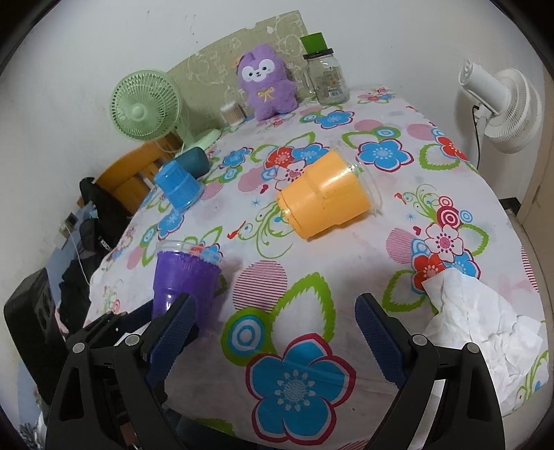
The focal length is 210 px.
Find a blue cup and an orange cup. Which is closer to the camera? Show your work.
Blue cup: pixel (179, 186), depth ≈ 33.4 cm
Orange cup: pixel (333, 191), depth ≈ 16.7 cm
Depths: 16.7 < 33.4
Closer to the camera: orange cup
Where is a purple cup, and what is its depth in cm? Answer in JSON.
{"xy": [187, 269], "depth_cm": 17.0}
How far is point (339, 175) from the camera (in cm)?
16.2
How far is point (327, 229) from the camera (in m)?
0.214
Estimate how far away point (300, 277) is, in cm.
19.2
